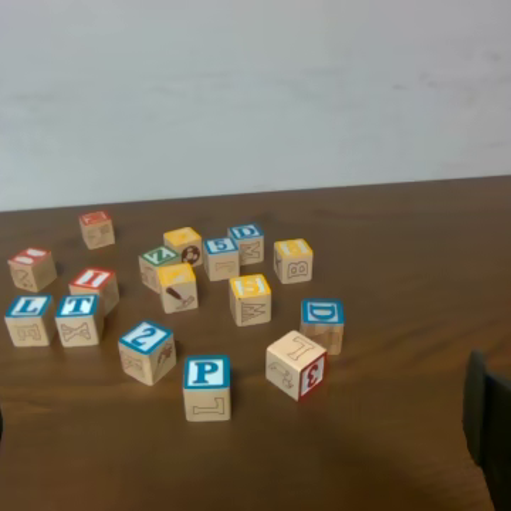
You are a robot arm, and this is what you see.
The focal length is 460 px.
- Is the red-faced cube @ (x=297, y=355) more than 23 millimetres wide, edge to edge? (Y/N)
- Y
